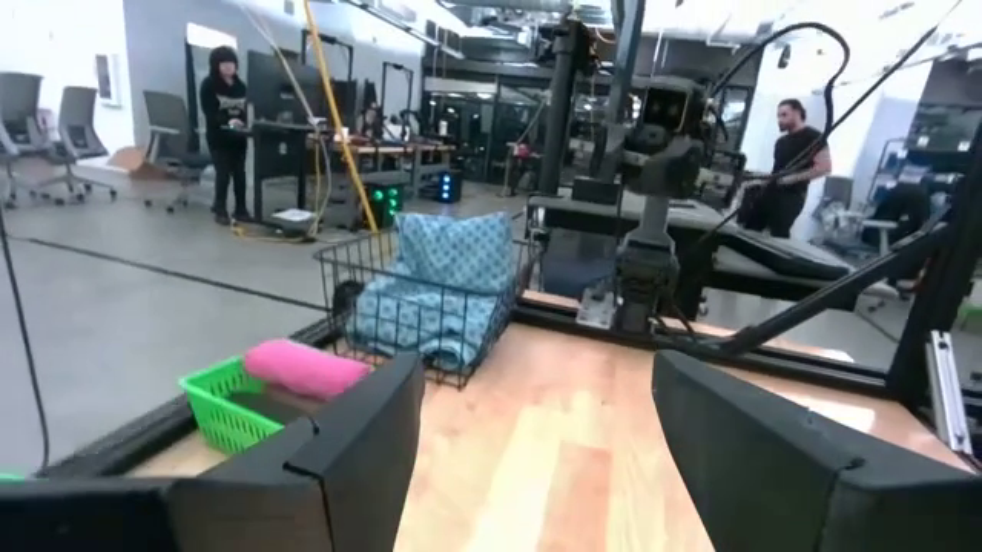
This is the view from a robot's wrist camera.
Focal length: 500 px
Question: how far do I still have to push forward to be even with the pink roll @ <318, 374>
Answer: 28 cm

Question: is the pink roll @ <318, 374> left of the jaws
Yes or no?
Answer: yes

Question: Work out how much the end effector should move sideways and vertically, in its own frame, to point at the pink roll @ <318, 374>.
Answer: 16 cm to the left / 17 cm down

